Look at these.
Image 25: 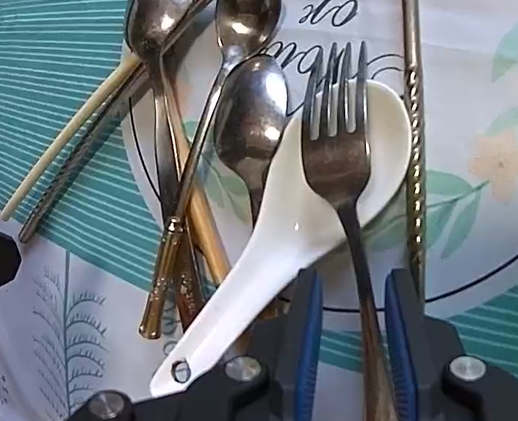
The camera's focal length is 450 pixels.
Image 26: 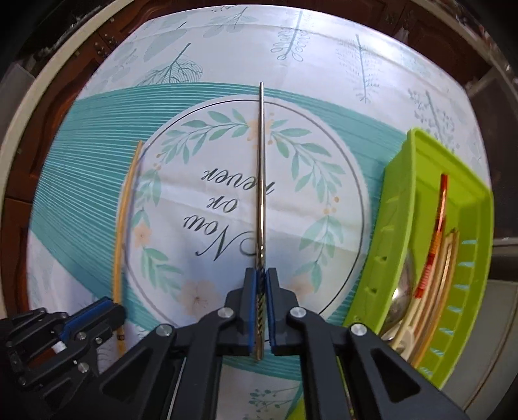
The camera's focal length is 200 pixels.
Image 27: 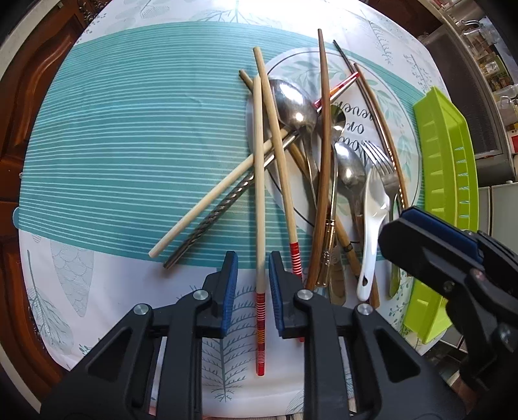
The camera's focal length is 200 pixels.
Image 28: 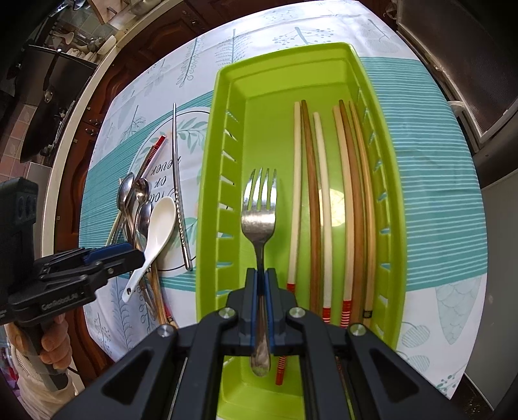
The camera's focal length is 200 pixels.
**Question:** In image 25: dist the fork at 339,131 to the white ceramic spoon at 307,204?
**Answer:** 0.027 m

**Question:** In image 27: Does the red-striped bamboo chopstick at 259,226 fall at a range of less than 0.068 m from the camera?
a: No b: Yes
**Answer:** a

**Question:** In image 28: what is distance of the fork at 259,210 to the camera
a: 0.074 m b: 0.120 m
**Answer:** b

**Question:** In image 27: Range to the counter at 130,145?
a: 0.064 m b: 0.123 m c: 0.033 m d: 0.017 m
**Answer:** b

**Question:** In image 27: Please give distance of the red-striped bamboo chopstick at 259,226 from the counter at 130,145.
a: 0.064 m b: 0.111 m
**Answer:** b

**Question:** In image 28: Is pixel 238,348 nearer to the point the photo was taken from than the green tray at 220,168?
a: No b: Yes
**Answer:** b

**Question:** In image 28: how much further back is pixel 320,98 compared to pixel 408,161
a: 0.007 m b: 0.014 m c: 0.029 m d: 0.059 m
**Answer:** c

